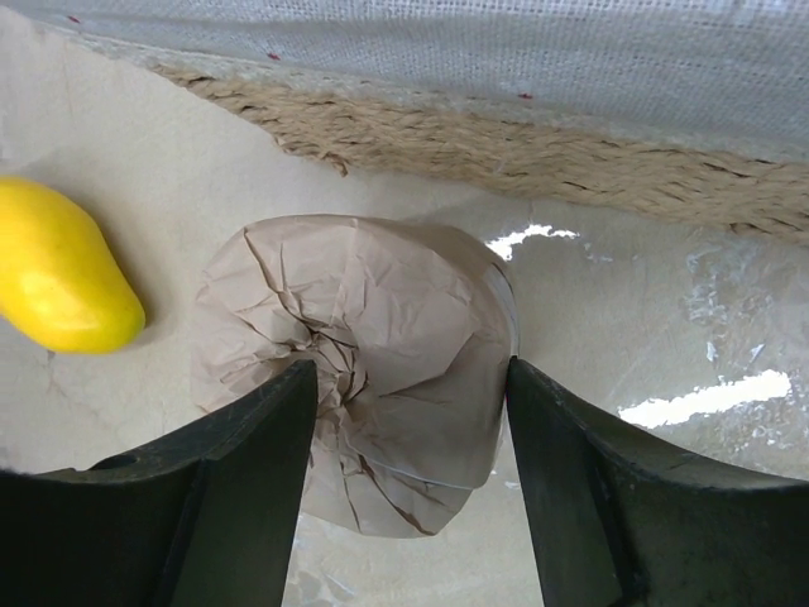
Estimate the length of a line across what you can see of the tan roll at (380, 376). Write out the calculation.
True span ≈ 9.5 cm
Edges: (192, 360), (505, 388)
Apparent span = √((505 - 192)² + (388 - 360)²) = 314 px
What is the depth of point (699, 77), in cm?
6.7
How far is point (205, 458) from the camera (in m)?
0.077
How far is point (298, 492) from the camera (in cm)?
12.6
